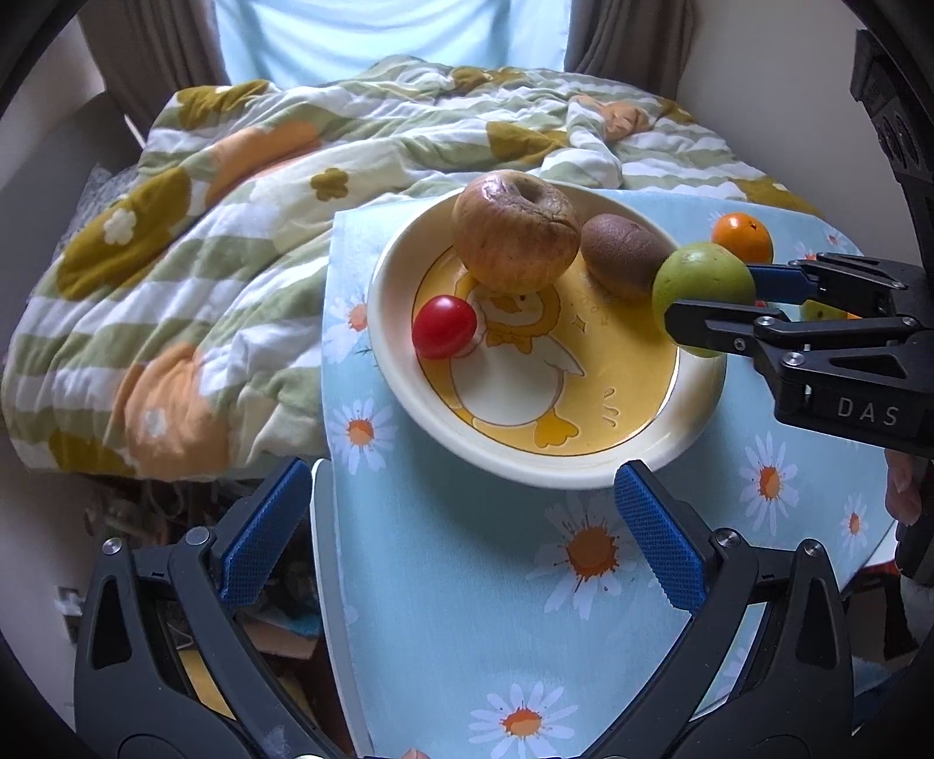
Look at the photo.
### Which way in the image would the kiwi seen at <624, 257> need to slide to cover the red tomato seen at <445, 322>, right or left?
left

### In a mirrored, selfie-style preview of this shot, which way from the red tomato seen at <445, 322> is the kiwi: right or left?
left

